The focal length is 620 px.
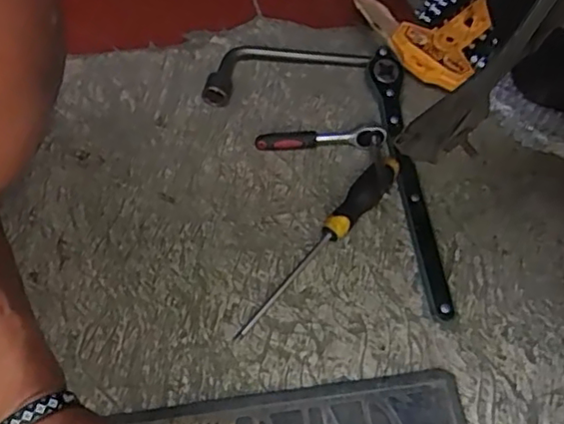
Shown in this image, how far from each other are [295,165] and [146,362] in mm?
266

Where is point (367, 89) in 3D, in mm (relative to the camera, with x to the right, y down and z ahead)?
(103, -147, 745)

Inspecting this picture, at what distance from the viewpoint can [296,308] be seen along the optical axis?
1.963 feet

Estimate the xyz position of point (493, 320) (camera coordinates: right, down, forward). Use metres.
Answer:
(0.207, 0.106, 0.601)

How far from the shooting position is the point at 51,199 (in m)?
0.639

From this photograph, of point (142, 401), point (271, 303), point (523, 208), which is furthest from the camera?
point (523, 208)

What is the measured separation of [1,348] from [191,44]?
501 millimetres

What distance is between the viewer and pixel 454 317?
0.598m

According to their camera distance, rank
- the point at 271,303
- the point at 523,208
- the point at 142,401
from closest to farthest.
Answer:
the point at 142,401
the point at 271,303
the point at 523,208

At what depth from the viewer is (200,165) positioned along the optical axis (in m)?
0.684

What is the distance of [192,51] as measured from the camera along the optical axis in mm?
768

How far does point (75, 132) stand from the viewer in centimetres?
69.3

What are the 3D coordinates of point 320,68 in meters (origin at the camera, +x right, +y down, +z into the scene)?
(0.048, -0.175, 0.762)

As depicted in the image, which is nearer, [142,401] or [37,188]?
[142,401]

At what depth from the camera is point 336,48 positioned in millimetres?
764

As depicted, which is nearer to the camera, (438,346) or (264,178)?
(438,346)

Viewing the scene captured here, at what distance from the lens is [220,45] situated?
30.73 inches

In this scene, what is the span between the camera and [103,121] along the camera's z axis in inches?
27.68

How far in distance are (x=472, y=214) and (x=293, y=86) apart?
26.0 cm

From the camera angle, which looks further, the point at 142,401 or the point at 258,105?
the point at 258,105

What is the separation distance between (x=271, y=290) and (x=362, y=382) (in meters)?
0.125

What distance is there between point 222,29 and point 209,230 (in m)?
0.305

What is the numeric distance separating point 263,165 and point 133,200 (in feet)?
0.470
